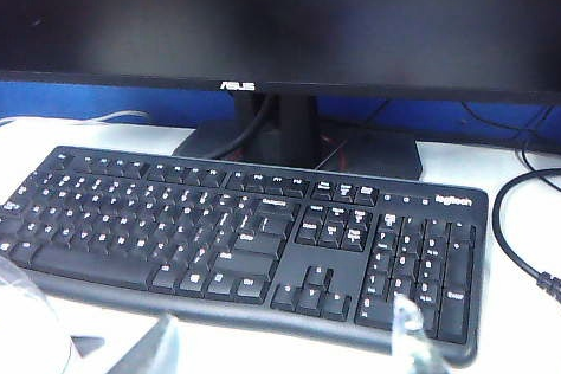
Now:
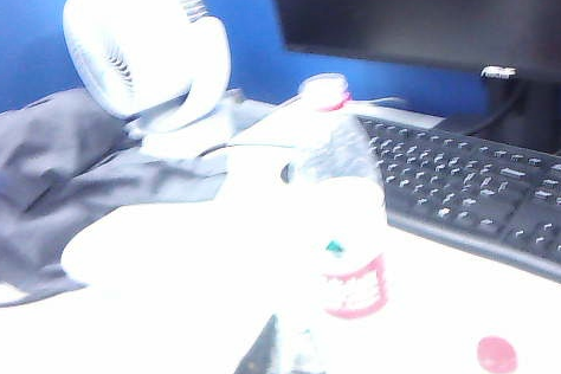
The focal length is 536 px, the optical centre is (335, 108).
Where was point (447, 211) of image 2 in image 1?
[199, 277]
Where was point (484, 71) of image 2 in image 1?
[224, 85]
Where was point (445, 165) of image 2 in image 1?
[192, 207]
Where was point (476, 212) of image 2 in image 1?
[234, 270]
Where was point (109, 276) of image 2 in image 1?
out of view
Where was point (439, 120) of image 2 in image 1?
[188, 133]
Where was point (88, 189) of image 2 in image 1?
out of view
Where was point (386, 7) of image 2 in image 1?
[73, 12]
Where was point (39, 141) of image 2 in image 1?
out of view
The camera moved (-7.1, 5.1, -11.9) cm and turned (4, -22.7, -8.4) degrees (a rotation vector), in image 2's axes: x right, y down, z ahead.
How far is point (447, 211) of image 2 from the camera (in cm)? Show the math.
Match in image 1: (199, 277)
Lens distortion: small
Without the rotation = (199, 277) rotated by (-4, 22.7, 8.4) degrees = (387, 308)
Disparity in y = 308 − 211 = 97 px
Pixels from centre = 308 − 108 = 200 px
Depth = (focal length × move down − pixels from centre × move ahead) ÷ disparity = (536 × 5.1 − 200 × (-11.9)) ÷ 97 = (2733.6 − (-2380)) ÷ 97 = 5113.6 ÷ 97 = 52.7 cm
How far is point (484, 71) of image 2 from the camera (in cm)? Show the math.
Match in image 1: (224, 85)
Lens distortion: small
Without the rotation = (224, 85) rotated by (-4, 22.7, 8.4) degrees = (440, 123)
Disparity in y = 123 − 71 = 52 px
Pixels from centre = 123 − 108 = 15 px
Depth = (focal length × move down − pixels from centre × move ahead) ÷ disparity = (536 × 5.1 − 15 × (-11.9)) ÷ 52 = (2733.6 − (-178.5)) ÷ 52 = 2912.1 ÷ 52 = 56.0 cm
